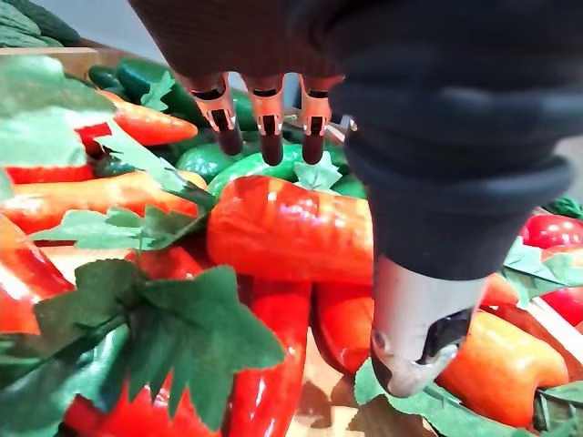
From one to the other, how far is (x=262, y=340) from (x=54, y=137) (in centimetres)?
17.1

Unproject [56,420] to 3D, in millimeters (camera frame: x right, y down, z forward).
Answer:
(-85, 68, 94)

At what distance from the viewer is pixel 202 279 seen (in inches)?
4.51

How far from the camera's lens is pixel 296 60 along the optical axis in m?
0.083

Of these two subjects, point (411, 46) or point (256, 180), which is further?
point (256, 180)

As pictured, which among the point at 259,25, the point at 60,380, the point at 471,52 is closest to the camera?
the point at 471,52

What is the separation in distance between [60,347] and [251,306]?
0.245 feet

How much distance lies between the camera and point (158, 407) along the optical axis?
10.6cm

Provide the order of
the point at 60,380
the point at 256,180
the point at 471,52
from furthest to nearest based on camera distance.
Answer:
the point at 256,180 > the point at 60,380 > the point at 471,52

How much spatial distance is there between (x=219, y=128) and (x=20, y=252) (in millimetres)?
98

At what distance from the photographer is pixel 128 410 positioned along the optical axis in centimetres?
10.3

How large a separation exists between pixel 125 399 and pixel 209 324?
1.57 inches

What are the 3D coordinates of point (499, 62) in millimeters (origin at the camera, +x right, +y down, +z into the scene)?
(31, -26, 43)

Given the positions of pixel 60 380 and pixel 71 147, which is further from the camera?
pixel 71 147

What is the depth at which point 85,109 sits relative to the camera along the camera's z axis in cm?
17.7

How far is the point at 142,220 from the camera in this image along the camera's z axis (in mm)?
151

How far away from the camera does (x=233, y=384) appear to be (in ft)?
0.381

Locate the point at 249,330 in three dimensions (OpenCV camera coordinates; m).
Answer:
(-0.021, 0.043, 0.113)

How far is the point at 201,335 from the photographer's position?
0.114 meters

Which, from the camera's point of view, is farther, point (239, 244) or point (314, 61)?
point (239, 244)

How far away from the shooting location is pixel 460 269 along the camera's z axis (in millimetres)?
65

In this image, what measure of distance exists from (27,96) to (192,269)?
140 mm
